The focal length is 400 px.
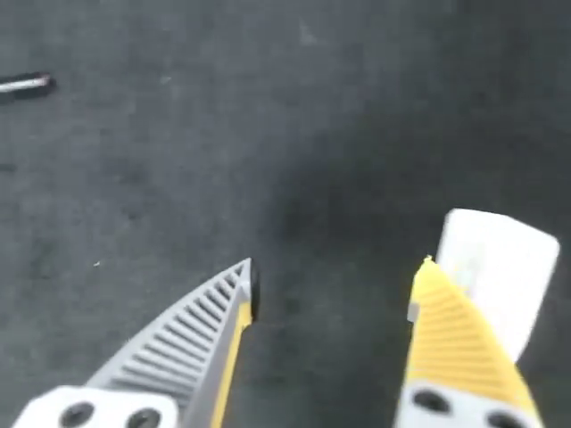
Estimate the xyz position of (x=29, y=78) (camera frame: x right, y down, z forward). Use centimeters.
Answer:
(-7.6, -4.0, 12.5)

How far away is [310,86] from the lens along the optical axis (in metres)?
0.133

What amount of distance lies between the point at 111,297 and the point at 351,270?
0.087 meters

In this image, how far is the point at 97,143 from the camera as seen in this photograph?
0.134 m

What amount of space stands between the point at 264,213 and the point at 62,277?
0.243 feet

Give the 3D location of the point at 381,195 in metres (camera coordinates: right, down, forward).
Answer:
(0.037, -0.005, 0.142)

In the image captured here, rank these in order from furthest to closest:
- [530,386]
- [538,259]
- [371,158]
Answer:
[530,386] > [371,158] > [538,259]

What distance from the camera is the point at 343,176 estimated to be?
0.140 m

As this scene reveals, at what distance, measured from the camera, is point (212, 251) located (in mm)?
143

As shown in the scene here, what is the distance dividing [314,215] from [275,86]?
0.149 ft

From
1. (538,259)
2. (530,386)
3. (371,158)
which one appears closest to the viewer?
(538,259)

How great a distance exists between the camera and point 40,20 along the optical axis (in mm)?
125

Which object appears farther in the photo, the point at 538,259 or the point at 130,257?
the point at 130,257

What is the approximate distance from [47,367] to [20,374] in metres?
0.011

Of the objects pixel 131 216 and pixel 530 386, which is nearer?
pixel 131 216

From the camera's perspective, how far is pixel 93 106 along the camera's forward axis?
131mm

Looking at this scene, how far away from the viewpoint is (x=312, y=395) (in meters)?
0.158

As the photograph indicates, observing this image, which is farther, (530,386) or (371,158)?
(530,386)

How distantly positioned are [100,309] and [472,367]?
121 millimetres

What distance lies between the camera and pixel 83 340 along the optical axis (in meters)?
0.148

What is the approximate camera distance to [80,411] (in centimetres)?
7.2

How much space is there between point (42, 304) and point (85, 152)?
0.057 m

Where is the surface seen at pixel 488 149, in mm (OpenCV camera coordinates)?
(73, -21, 140)
